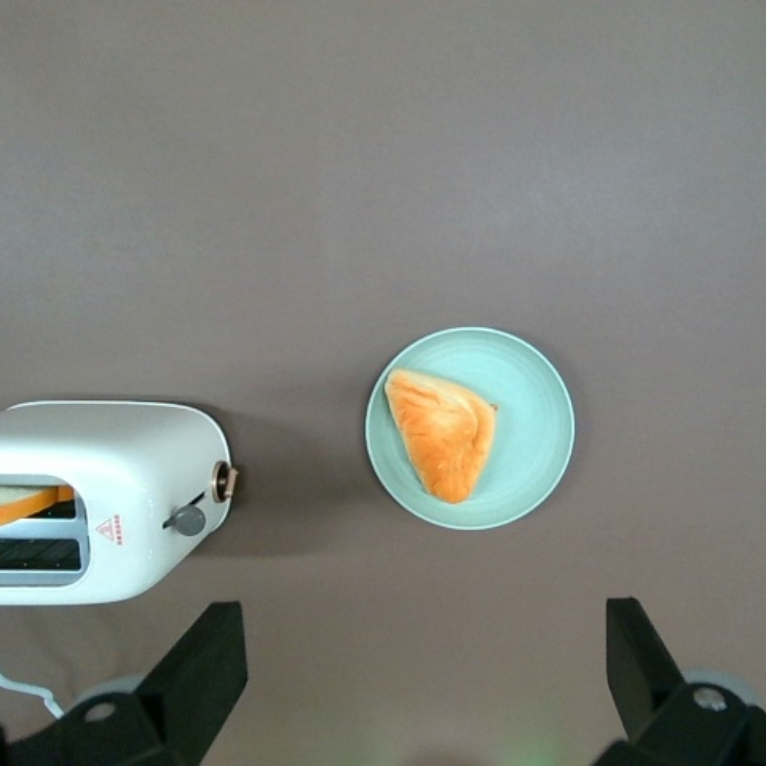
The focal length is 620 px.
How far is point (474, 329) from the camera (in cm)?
58.6
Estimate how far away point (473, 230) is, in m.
0.584
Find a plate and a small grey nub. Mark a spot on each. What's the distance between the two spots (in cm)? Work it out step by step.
Plate: at (533, 425), depth ≈ 60.8 cm
Small grey nub: at (190, 521), depth ≈ 47.9 cm
Difference across the image ≈ 28.9 cm
Depth difference = 60.8 - 47.9 = 12.9 cm
Total distance = √(difference across the image² + depth difference²) = √(28.9² + 12.9²) = 31.6 cm
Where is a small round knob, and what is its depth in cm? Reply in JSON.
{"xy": [225, 482], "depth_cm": 57.9}
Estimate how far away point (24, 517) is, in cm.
46.4
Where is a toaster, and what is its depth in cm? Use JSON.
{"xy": [80, 498], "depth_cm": 45.8}
